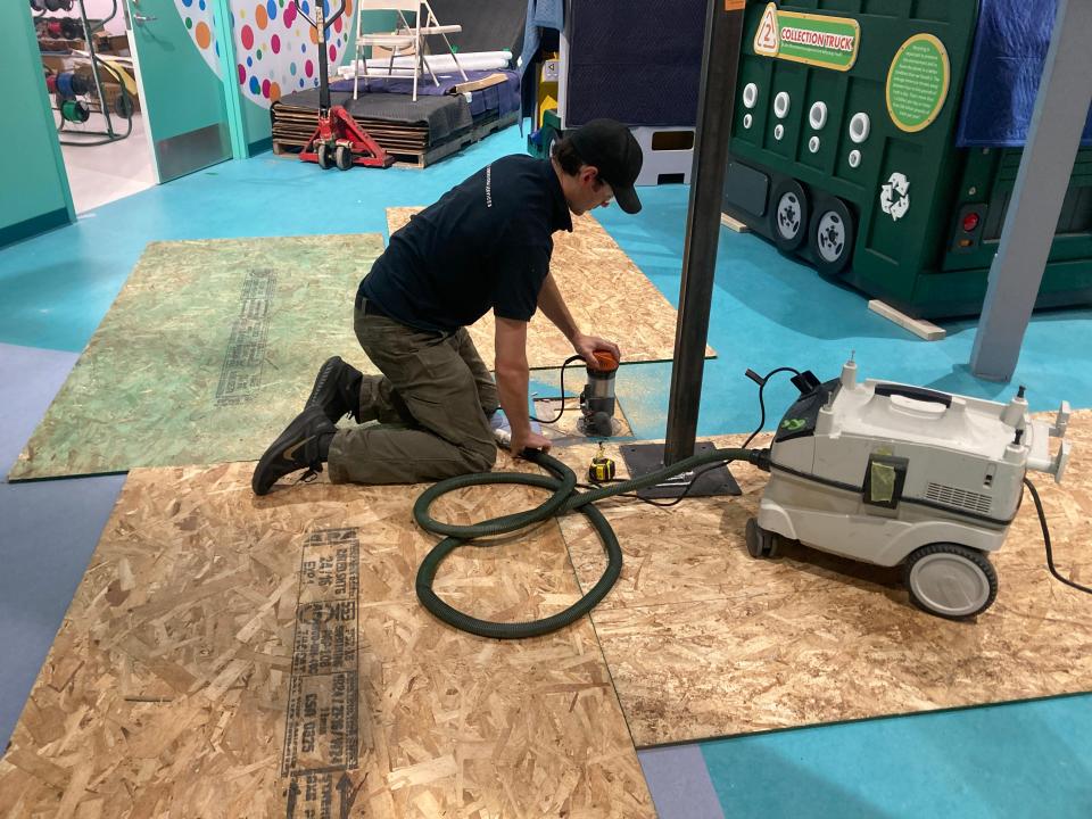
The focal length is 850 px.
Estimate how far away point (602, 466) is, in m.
2.980
